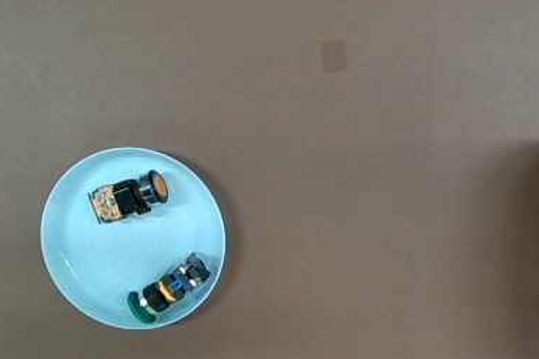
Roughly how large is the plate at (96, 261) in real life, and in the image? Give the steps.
True size ≈ 18.4 cm
Edge pixels: (66, 172), (198, 304)
Apparent size = √((198 − 66)² + (304 − 172)²) = 187 px
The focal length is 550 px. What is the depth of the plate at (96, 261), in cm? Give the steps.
Depth = focal length × true size / apparent size = 550 × 18.4 / 187 = 54.1 cm
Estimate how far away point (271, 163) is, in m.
0.558
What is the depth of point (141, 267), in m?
0.568
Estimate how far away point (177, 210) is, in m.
0.560
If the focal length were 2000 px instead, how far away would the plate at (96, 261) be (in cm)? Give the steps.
Depth = focal length × true size / apparent size = 2000 × 18.4 / 187 = 196.8 cm
